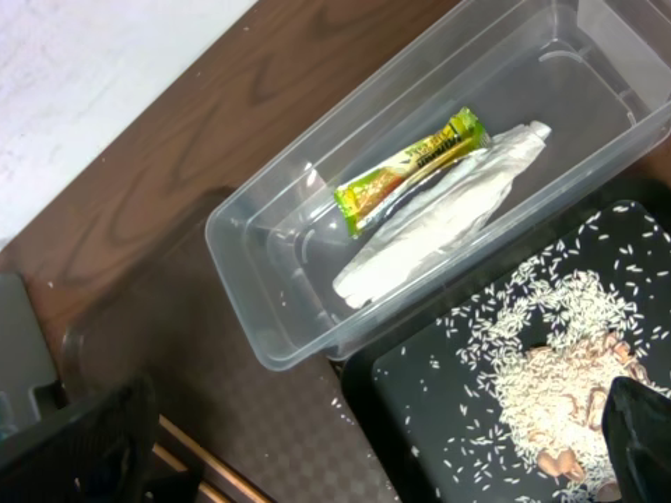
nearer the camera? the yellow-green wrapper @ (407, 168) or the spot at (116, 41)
the yellow-green wrapper @ (407, 168)
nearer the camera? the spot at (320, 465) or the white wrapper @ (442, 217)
the white wrapper @ (442, 217)
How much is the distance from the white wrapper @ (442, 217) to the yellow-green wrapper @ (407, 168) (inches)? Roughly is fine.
~2 in
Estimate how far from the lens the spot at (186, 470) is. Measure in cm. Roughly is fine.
~44 cm
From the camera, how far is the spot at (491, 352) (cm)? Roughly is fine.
~34 cm
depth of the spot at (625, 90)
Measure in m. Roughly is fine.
~0.30 m
